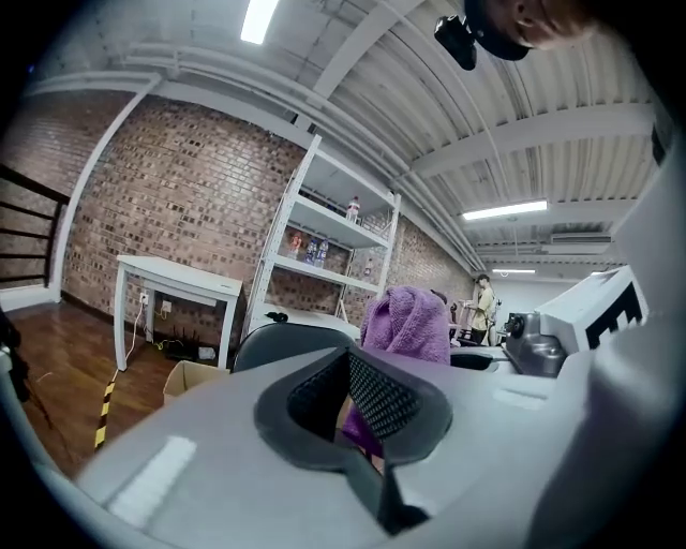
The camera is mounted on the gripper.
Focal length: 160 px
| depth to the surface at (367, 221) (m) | 2.13 |
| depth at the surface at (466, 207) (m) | 2.64 |
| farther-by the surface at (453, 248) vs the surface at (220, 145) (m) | 2.70 |
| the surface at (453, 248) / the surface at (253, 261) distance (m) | 4.49 |
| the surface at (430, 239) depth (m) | 3.08 |
